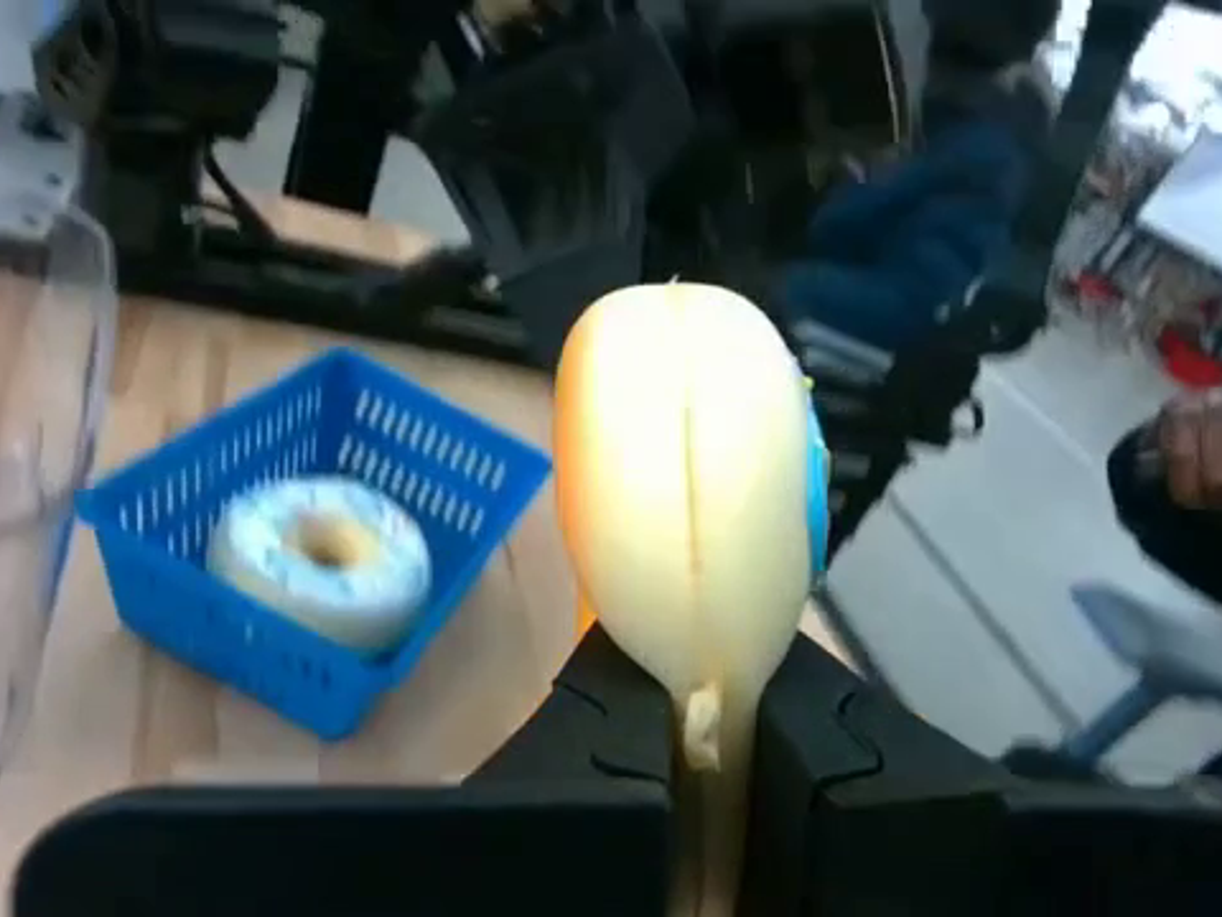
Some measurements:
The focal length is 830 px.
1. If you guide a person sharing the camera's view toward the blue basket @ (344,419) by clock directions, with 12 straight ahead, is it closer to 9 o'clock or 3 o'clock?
9 o'clock
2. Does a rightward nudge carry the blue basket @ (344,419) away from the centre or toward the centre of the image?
toward the centre
